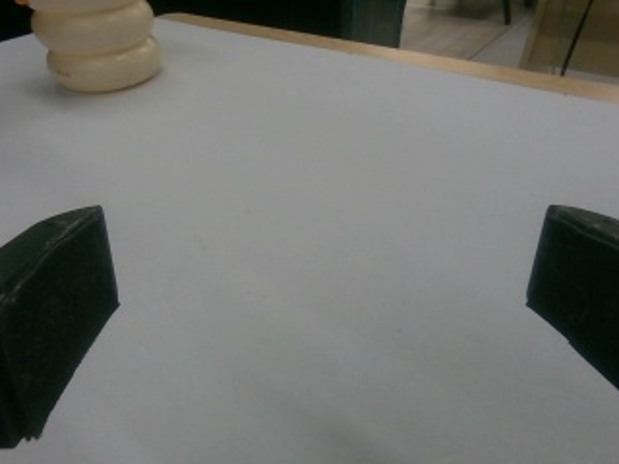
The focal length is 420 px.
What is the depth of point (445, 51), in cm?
255.4
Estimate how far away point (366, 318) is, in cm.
17.7
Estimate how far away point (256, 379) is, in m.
0.158
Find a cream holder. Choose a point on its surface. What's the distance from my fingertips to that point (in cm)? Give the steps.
Where the fingertips would meet: at (324, 256), depth ≈ 11.2 cm
Cream holder: at (97, 45), depth ≈ 35.1 cm
Forward = object depth - fingertip depth = 35.1 - 11.2 = 23.9 cm
Right of the fingertips ≈ -17.2 cm
Down from the fingertips ≈ -16.3 cm
Total distance = sqrt(forward^2 + right^2 + down^2) = sqrt(23.9^2 + (-17.2)^2 + (-16.3)^2) = 33.7 cm
